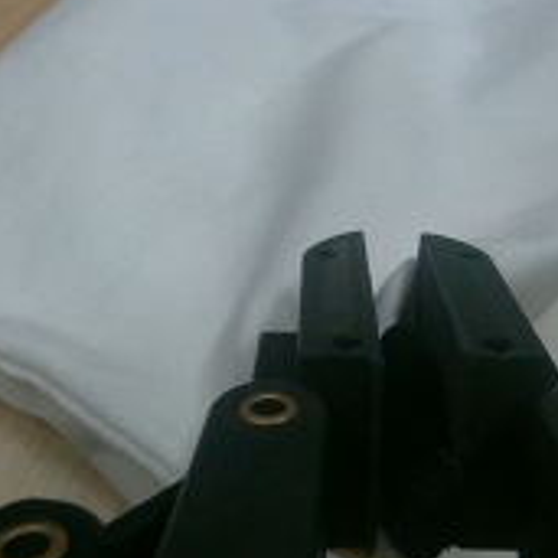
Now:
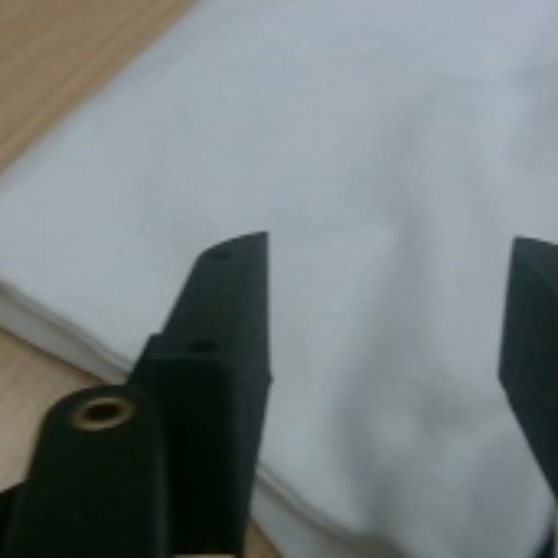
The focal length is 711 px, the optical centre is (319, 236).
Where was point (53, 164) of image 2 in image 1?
out of view
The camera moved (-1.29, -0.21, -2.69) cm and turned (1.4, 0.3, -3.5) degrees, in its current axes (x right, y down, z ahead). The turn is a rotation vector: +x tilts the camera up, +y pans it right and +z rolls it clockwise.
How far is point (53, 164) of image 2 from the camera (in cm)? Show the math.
In image 1: out of view, so can't triangulate
Estimated depth ≈ 20.0 cm
